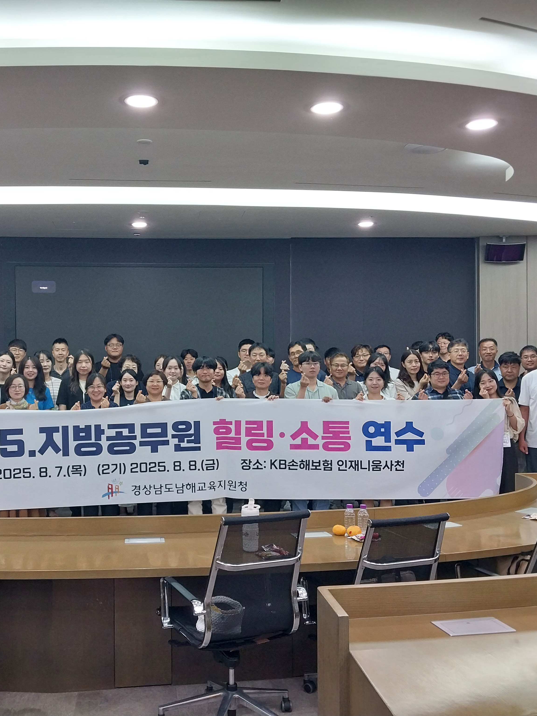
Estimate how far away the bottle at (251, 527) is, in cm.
347.9
